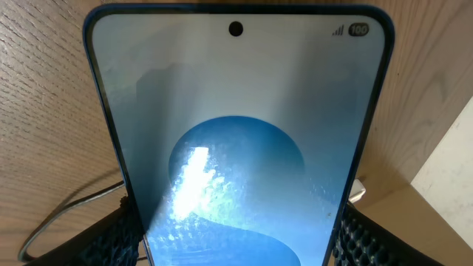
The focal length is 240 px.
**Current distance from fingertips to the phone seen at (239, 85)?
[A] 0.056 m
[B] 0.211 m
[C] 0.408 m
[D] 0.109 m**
[A]

